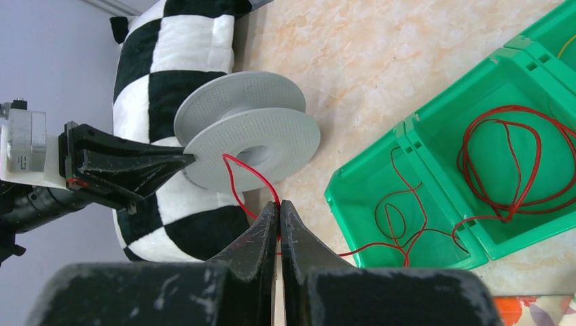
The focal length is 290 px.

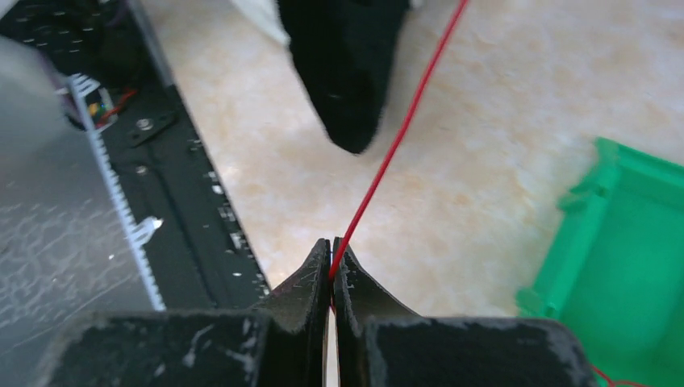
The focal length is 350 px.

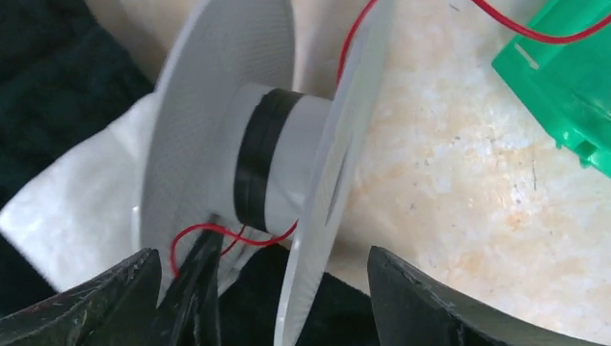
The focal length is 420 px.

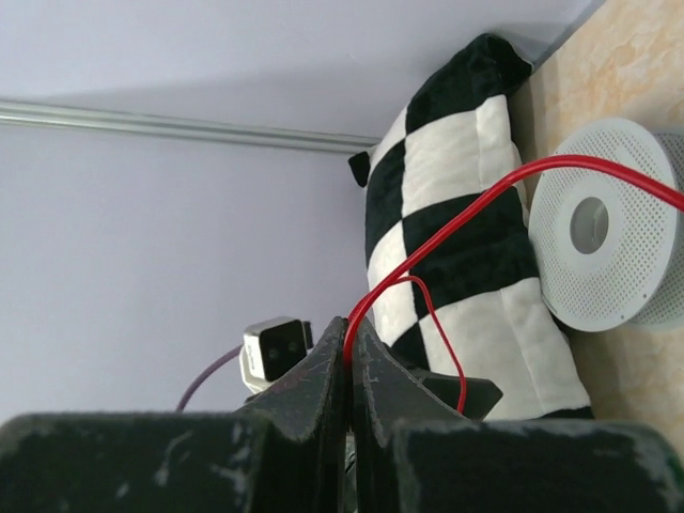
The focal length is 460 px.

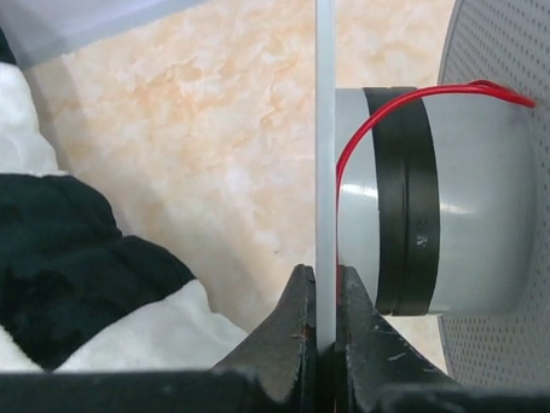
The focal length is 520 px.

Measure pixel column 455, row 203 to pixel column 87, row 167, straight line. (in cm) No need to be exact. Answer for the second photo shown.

43 cm.

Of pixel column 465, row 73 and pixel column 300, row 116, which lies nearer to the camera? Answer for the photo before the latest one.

Pixel column 465, row 73.

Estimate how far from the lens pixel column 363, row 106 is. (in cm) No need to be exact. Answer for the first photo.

45 cm.

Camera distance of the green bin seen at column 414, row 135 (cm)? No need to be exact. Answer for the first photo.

31 cm.

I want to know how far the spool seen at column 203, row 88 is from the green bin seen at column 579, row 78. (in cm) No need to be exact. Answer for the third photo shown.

22 cm.

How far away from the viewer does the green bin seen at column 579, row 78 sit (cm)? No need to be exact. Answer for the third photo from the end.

26 cm.

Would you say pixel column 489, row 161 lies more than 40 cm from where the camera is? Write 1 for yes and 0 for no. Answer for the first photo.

0

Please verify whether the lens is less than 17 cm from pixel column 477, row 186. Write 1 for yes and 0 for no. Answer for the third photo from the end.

0

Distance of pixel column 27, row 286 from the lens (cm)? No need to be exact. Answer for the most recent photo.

31 cm.

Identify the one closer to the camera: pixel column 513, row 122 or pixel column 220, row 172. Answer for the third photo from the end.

Pixel column 220, row 172.

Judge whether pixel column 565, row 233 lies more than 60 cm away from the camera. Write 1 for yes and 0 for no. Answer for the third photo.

0

